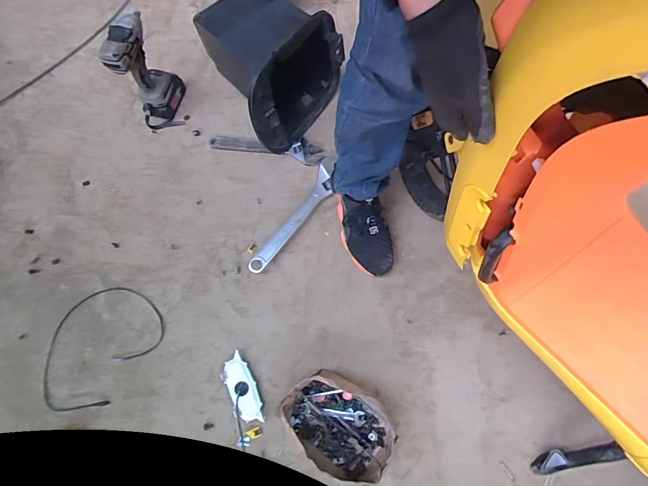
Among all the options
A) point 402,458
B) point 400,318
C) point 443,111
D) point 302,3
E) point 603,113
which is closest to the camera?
point 443,111

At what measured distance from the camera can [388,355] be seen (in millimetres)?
819

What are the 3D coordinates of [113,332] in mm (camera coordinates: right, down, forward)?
(-449, 192, 842)

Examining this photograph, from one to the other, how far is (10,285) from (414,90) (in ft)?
2.980

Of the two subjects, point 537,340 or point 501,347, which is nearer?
point 537,340

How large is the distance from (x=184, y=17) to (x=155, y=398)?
0.939 metres

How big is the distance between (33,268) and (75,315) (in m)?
0.154

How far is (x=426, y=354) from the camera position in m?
0.817

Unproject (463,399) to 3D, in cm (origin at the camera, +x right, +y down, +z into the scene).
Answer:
(28.0, 31.3, 78.9)

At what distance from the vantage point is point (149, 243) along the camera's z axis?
886mm

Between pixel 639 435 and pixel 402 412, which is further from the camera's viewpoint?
pixel 402 412

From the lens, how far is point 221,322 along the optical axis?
33.20 inches

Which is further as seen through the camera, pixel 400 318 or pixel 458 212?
pixel 400 318

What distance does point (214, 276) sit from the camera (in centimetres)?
87.4

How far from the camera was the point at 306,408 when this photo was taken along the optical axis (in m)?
0.781

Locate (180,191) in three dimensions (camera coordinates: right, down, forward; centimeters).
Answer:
(-33.8, -12.1, 92.9)

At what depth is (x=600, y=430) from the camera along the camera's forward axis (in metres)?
0.741

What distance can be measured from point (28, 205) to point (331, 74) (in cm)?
77.5

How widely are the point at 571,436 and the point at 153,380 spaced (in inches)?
32.50

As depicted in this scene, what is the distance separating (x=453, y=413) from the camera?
78.1cm

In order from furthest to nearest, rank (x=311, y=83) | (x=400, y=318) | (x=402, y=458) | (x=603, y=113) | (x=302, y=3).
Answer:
(x=302, y=3) → (x=311, y=83) → (x=400, y=318) → (x=402, y=458) → (x=603, y=113)

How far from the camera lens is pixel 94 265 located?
0.879 meters

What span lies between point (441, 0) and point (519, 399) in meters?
0.745
